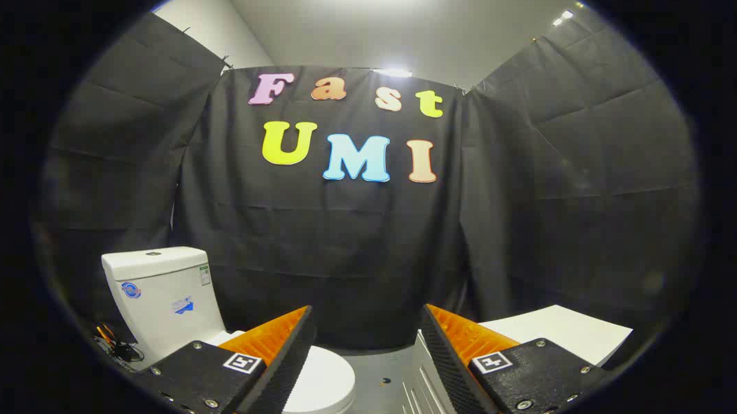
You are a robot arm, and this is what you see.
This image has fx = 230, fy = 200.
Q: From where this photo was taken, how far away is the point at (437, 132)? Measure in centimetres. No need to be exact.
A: Its depth is about 133 cm.
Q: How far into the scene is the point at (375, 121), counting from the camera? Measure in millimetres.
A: Maybe 1292 mm.
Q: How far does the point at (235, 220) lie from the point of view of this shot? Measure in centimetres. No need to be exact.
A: 105 cm.
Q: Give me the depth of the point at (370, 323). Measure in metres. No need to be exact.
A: That's 1.05 m.
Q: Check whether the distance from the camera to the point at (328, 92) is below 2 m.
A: Yes
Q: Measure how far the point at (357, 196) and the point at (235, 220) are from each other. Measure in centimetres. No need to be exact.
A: 67 cm or so.
